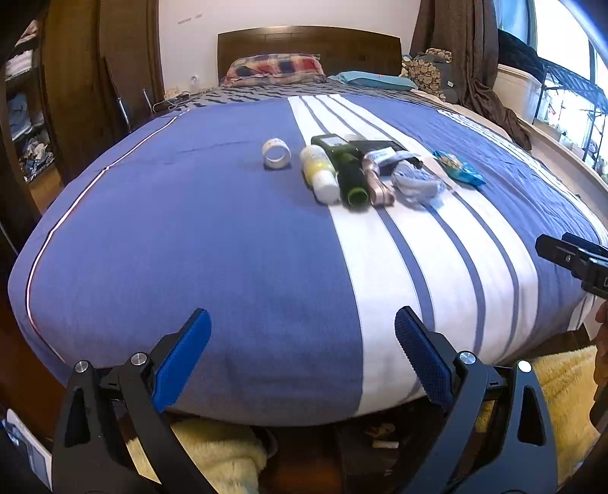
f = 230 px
<question>Compare the crumpled blue bag at (417, 183) with the blue snack packet at (458, 168): which one is closer to the camera?</question>
<answer>crumpled blue bag</answer>
<question>What's the depth to the spot at (387, 336), in inches?</question>
<answer>5.2</answer>
<question>From the camera, how far is the dark green bottle at (348, 171), in inches?</question>
<answer>8.6</answer>
<question>distance the tape roll at (276, 154) and the spot at (387, 233)
Give it in inches.</question>
<answer>6.3</answer>
